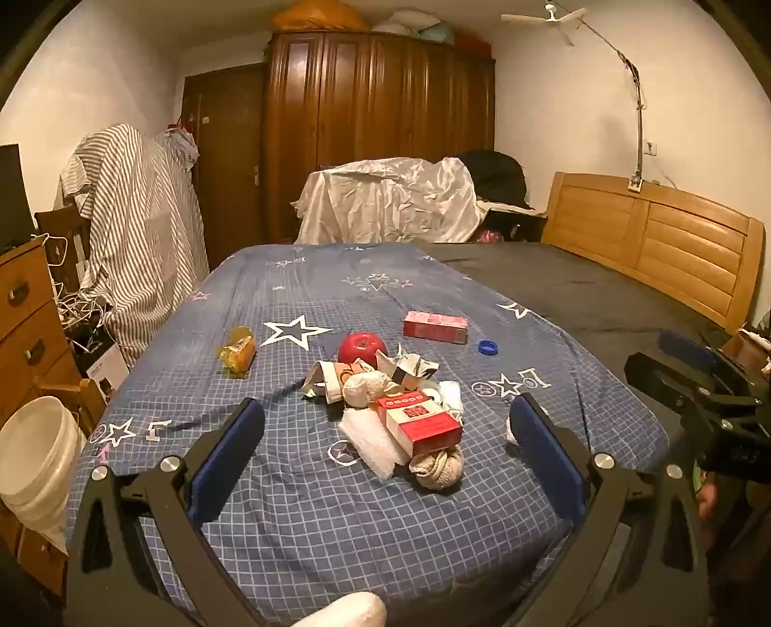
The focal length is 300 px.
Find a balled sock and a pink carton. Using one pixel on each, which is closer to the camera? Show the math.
Balled sock: at (439, 466), depth ≈ 26.0 cm
Pink carton: at (436, 327), depth ≈ 56.8 cm
Depths: 26.0 < 56.8
Answer: balled sock
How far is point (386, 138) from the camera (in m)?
1.909
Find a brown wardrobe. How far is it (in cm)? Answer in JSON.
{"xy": [381, 130], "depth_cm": 187.5}
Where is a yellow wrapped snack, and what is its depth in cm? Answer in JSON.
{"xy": [239, 355], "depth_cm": 41.5}
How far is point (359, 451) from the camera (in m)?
0.287
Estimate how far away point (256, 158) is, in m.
2.106
